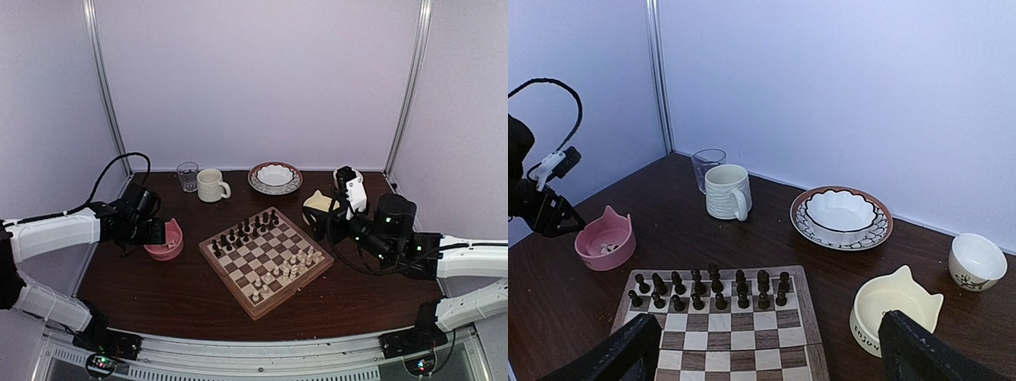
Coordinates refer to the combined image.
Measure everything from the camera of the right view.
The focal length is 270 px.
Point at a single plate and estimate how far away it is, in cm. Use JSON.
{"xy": [882, 229], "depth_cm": 47.1}
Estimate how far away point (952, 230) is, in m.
0.514
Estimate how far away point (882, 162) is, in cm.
55.0
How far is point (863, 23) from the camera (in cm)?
44.1
